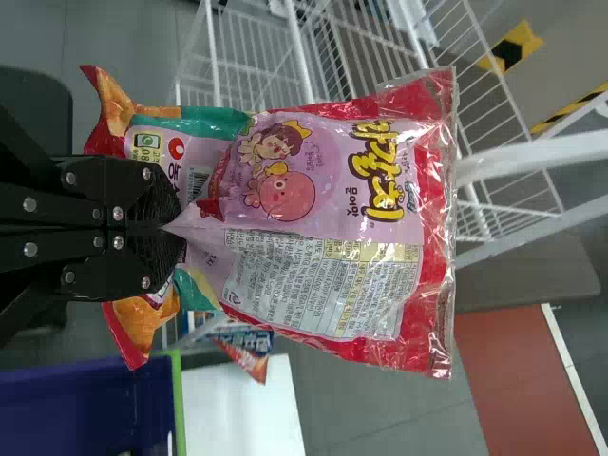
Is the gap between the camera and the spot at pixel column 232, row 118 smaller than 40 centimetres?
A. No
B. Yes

B. Yes

